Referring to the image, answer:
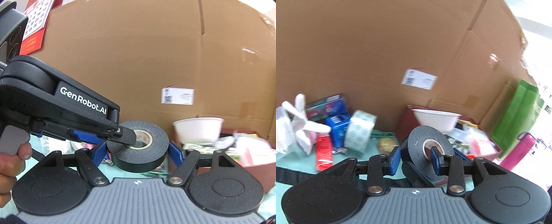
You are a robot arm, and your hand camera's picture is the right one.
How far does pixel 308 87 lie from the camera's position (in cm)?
22.2

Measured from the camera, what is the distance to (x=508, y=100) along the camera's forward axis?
53.3 centimetres

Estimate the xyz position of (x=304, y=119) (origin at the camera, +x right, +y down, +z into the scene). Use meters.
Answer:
(-0.212, 0.013, 0.205)

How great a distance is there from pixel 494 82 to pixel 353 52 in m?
0.446

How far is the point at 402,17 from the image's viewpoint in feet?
0.693

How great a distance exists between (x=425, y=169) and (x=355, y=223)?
0.370 feet

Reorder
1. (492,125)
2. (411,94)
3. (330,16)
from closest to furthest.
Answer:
(330,16), (411,94), (492,125)

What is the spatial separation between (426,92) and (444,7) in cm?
21.1

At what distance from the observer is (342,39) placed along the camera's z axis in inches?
7.86

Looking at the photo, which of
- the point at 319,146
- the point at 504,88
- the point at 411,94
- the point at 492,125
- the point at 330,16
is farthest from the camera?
the point at 492,125

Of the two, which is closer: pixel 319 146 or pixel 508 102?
pixel 319 146

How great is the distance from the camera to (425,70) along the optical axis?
0.998ft

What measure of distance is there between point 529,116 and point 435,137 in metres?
0.523

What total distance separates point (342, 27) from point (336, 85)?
118mm

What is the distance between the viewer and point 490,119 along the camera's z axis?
565 mm

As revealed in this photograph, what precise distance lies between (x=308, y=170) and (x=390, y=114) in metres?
0.236

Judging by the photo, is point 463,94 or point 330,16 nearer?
point 330,16

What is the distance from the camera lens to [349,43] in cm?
21.0

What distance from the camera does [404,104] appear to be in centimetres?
34.3

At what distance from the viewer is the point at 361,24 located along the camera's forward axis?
0.196m

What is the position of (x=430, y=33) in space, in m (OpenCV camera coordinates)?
(0.033, -0.163, 0.249)

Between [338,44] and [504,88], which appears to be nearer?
[338,44]

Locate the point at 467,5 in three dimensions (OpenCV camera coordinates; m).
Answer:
(0.119, -0.242, 0.221)
